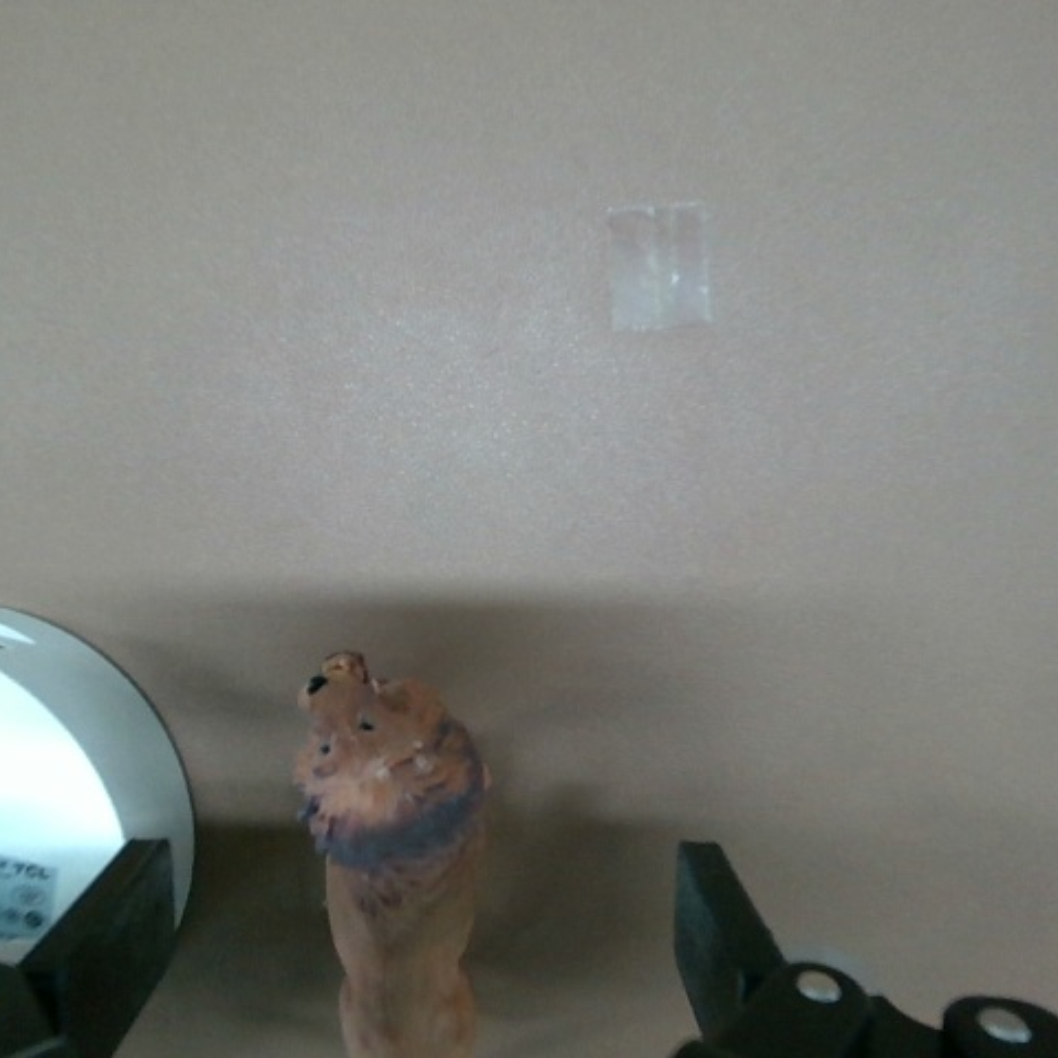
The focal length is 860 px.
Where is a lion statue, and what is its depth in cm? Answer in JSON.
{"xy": [397, 871], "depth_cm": 14.2}
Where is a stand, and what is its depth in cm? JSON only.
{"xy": [12, 750], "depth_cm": 17.6}
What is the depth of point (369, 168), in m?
0.204
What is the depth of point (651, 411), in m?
0.207
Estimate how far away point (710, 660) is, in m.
0.209
